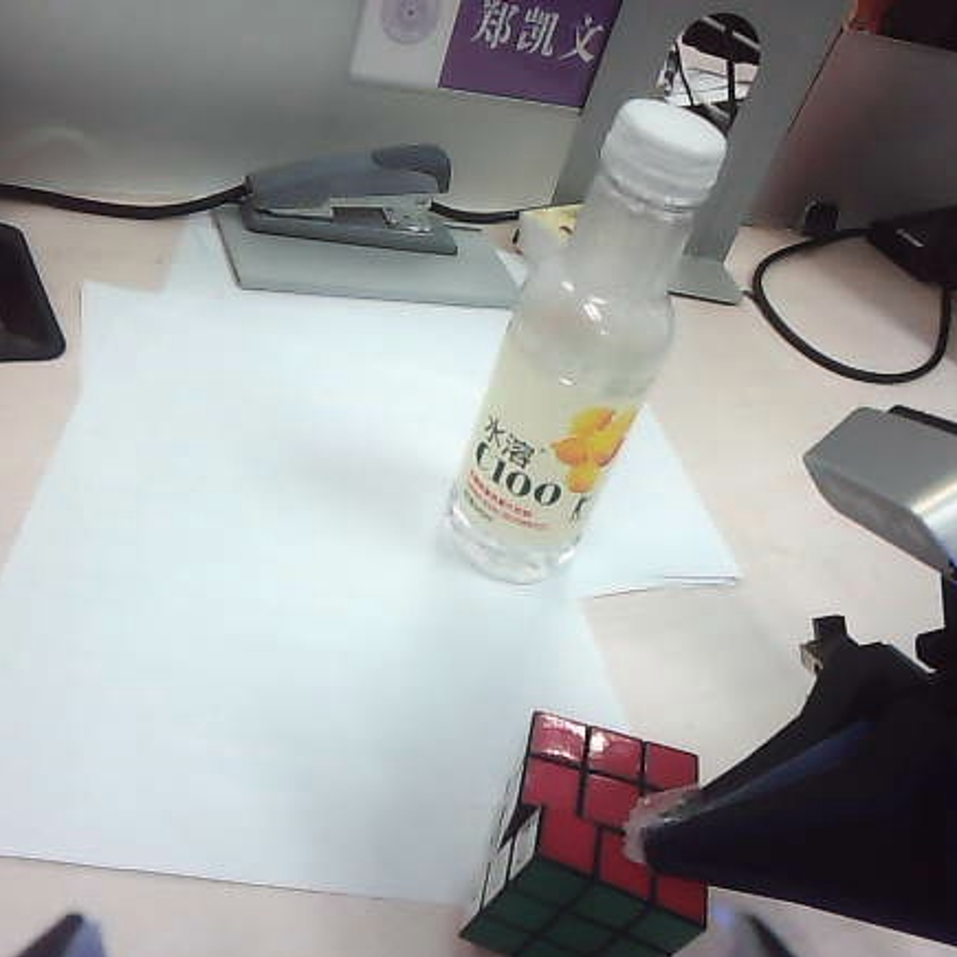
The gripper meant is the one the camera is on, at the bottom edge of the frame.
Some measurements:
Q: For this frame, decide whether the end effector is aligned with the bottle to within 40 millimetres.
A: no
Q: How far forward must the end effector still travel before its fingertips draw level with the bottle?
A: 298 millimetres ahead.
